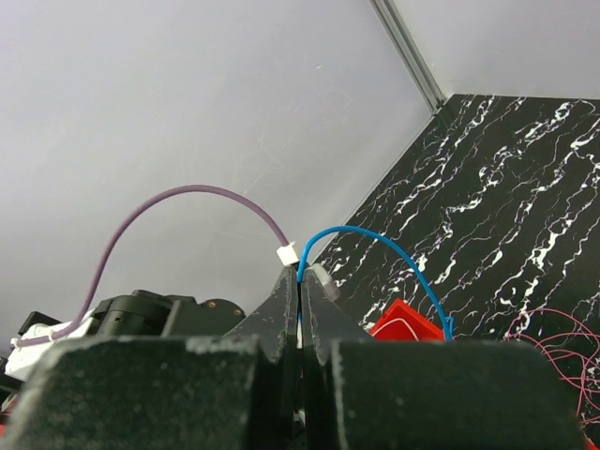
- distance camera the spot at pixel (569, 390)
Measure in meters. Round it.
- About 0.43 meters.
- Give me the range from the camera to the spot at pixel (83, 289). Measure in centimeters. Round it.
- About 71 centimeters.
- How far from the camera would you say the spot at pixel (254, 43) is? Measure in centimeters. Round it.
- Depth: 69 centimeters.
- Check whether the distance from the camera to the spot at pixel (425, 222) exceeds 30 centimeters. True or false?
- true
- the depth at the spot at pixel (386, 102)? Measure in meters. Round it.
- 0.87 meters from the camera.
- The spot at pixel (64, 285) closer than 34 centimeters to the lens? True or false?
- false
